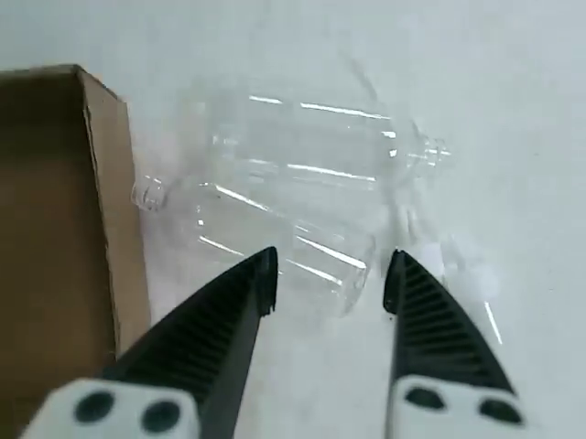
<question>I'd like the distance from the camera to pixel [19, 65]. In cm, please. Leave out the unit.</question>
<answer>21.8</answer>
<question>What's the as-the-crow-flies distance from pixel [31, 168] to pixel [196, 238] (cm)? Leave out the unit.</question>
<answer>9.1</answer>
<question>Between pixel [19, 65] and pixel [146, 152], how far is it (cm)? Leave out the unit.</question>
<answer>8.1</answer>
